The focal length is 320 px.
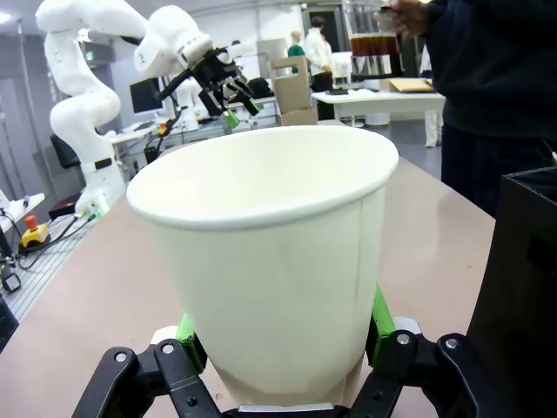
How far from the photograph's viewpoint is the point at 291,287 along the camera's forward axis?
0.074 m

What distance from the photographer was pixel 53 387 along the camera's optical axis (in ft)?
0.635

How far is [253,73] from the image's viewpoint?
6.099 m

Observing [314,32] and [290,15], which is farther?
[290,15]

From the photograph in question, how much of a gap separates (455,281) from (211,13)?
22.263 feet

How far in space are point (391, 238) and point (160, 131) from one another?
2277mm

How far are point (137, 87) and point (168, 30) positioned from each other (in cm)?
289.1

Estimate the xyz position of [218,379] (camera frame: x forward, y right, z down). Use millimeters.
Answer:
(206, -43, 118)

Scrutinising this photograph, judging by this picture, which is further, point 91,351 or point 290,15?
point 290,15

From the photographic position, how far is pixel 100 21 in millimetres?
647

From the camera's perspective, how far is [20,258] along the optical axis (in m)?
0.751

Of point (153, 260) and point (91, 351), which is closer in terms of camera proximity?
point (91, 351)

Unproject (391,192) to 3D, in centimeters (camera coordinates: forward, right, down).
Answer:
(45.3, 16.7, -3.6)

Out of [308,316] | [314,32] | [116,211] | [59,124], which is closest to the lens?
[308,316]

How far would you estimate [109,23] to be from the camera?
65.9 cm

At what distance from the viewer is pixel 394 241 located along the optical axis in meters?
0.335

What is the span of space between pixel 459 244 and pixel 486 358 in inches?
7.78

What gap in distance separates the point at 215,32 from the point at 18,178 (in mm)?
4792

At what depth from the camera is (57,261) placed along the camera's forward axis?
2.293ft

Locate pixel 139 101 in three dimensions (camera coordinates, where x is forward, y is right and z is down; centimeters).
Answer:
(304.4, -149.7, -123.1)

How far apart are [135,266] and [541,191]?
400mm

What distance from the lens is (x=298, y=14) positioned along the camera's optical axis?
223.76 inches

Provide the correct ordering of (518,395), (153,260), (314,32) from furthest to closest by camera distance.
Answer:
1. (314,32)
2. (153,260)
3. (518,395)
